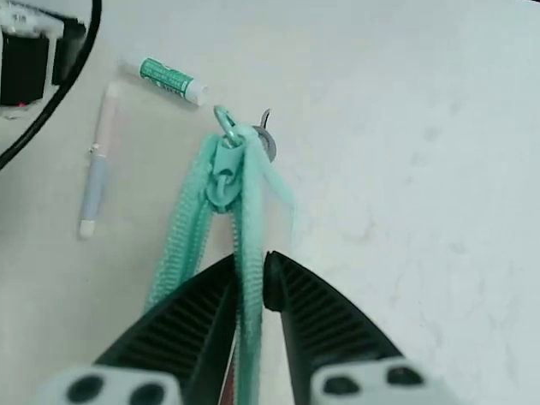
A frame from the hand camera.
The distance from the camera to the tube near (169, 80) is 0.34 metres.
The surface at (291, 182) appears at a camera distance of 0.33 metres.
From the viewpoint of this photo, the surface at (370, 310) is 0.31 metres away.
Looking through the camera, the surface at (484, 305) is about 0.31 metres away.
